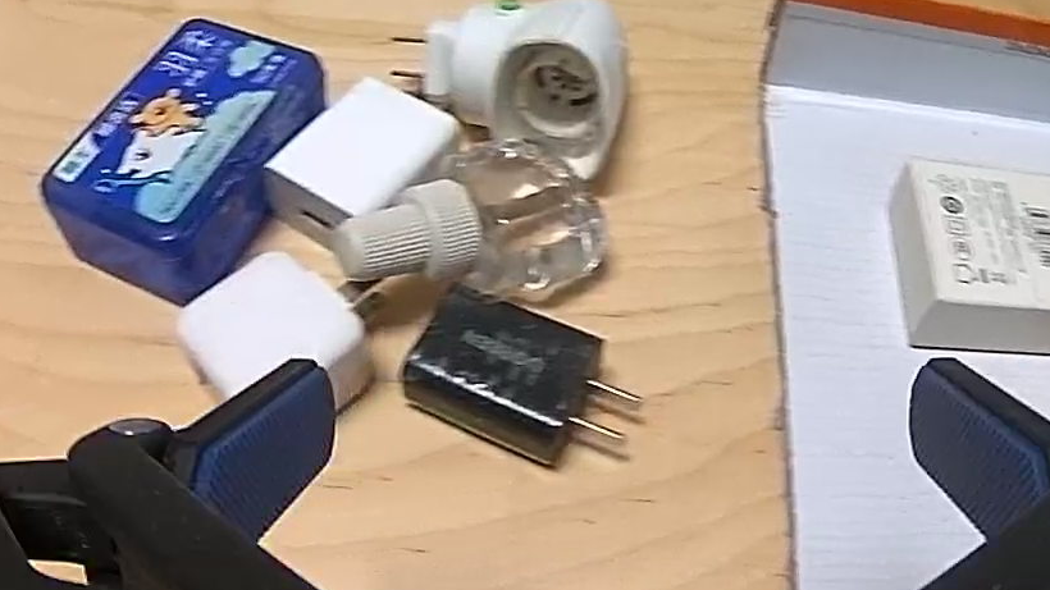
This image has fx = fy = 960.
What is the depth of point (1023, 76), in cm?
34.7
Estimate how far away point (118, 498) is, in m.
0.077
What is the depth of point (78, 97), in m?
0.312
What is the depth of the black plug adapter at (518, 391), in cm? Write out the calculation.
Physical size ≈ 3.5 cm
Opposite edges: (497, 443), (548, 318)
Size in pixels = sqrt((548 - 497)^2 + (443 - 318)^2) = 135 px
Distance from the camera = focal length * physical size / size in pixels = 960 * 3.5 / 135 = 24.9 cm
